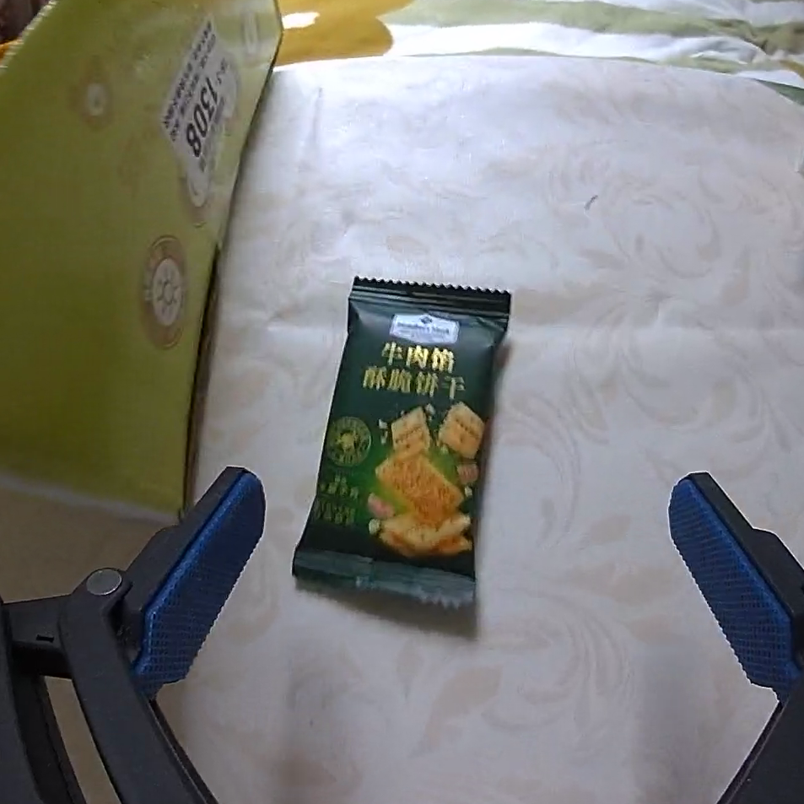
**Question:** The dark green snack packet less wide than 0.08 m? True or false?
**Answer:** True.

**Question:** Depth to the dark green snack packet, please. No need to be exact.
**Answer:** 0.14 m.

